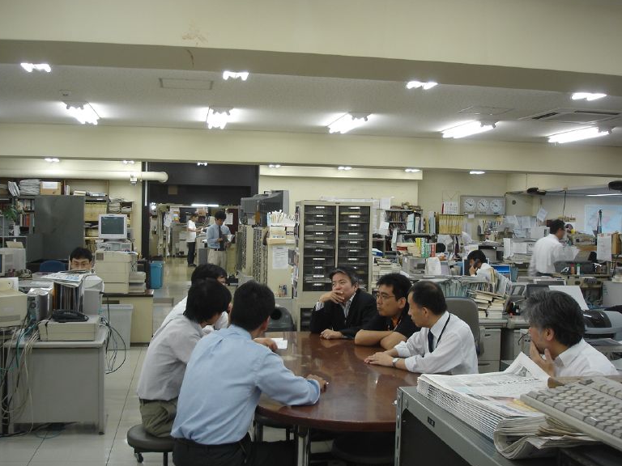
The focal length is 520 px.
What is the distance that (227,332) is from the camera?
94.4 inches

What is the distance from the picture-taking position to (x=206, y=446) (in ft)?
7.33

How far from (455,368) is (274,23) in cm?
223

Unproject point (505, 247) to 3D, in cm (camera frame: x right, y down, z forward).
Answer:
(414, 30, 1098)

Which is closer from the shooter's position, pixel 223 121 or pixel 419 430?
pixel 419 430

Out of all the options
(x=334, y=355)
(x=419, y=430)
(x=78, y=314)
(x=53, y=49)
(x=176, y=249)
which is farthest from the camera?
(x=176, y=249)

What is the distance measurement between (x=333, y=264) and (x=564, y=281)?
10.1 ft

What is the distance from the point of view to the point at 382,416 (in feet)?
7.65

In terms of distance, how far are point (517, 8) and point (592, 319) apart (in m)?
2.82

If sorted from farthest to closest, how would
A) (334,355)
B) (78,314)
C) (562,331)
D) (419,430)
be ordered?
(78,314) → (334,355) → (562,331) → (419,430)

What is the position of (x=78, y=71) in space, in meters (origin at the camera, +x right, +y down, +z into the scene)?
(-2.23, -1.55, 4.97)

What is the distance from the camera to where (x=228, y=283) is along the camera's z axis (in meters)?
8.19

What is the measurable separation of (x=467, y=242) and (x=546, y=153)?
4112 mm

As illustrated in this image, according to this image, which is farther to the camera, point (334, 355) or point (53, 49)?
point (334, 355)

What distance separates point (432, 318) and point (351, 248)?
2.82 m

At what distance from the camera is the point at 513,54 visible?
3.09 metres

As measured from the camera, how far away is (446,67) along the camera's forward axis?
10.2 feet

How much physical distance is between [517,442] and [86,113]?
272 inches

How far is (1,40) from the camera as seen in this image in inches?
108

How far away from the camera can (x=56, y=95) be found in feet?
19.6

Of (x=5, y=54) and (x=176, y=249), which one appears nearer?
(x=5, y=54)

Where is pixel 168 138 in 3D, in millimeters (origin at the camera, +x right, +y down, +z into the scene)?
(-2189, -1453, 7973)

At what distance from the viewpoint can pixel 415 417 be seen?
4.36ft
